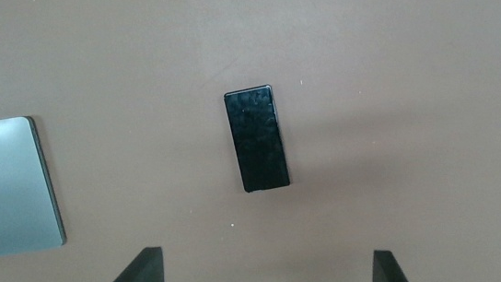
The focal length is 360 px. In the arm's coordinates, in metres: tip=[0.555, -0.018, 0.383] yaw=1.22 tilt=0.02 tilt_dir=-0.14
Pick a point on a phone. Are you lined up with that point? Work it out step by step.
Phone: pixel (250, 108)
Spot straight below the gripper: (284, 133)
Gap right in the image ≈ -0.050 m
Gap up in the image ≈ 0.040 m
Image right, in the arm's axes = (cos(yaw), sin(yaw)) = (cos(1.22), sin(1.22)) = (0.344, 0.939)
Image up, in the arm's axes = (-sin(yaw), cos(yaw)) = (-0.939, 0.344)
Move = gap right · image right + gap up · image up = -0.050 · (0.344, 0.939) + 0.040 · (-0.939, 0.344) = (-0.055, -0.033) m
Target = tip + move = (0.555, -0.018) + (-0.055, -0.033) = (0.500, -0.051) m
Distance to move = √((-0.055)² + (-0.033)²) = 0.064 m
Lined up (within 0.02 m)? 0.064 ≥ 0.02, so no
